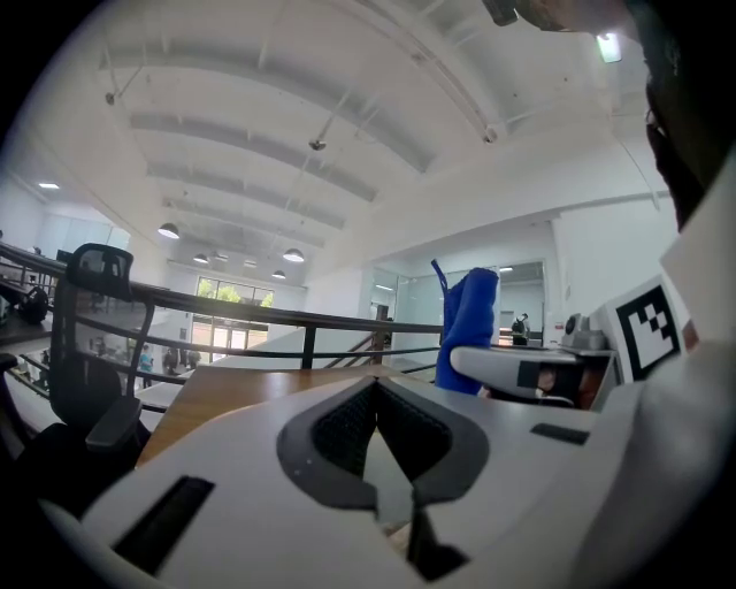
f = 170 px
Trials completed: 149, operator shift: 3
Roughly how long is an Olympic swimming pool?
50 metres
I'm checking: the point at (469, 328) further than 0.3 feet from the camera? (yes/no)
yes
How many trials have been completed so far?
149 trials have been completed.
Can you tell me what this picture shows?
A gripper's view over a wooden table beside a dark railing, with a black mesh office chair, a blue fabric-like item and a bright, high-ceilinged room beyond.
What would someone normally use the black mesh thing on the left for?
Sitting at a desk
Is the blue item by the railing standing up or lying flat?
It is standing upright.
